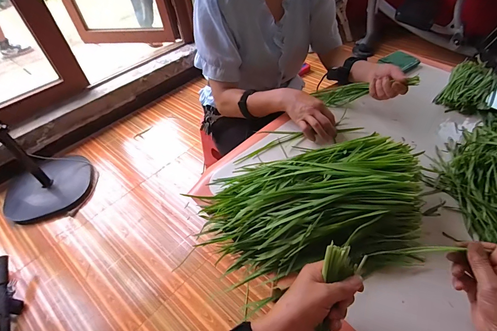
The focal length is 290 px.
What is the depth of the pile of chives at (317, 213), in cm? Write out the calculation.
Edges: (198, 245), (420, 187)
Actual span ≈ 38.8 cm
Apparent span = sqrt((420 - 198)^2 + (245 - 187)^2) = 229 px
Depth = focal length * actual span / apparent span = 290 * 38.8 / 229 = 49.1 cm
